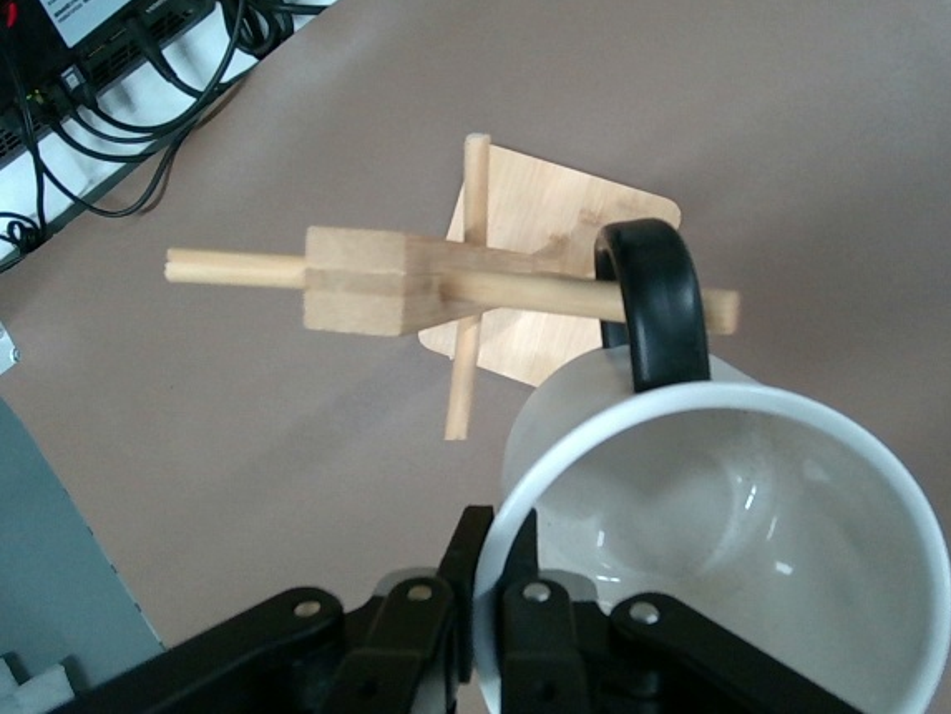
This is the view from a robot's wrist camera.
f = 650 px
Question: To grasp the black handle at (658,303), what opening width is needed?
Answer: 0.016m

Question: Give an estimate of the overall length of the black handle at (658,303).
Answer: 0.036m

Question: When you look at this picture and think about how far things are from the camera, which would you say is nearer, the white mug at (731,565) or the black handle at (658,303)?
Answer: the black handle

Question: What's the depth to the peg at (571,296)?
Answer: 0.164m

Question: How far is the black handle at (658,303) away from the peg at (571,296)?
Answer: 0.038m

